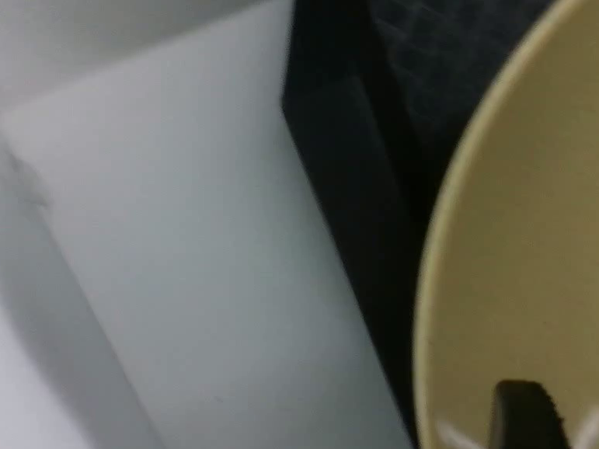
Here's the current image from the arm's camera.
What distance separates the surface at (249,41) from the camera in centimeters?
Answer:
The photo places the surface at (249,41) at a depth of 23.3 centimetres.
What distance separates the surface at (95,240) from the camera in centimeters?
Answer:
Looking through the camera, the surface at (95,240) is about 24.1 centimetres away.
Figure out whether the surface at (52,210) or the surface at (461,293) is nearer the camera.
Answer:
Depth-wise, of the surface at (461,293) and the surface at (52,210), the nearer is the surface at (461,293).
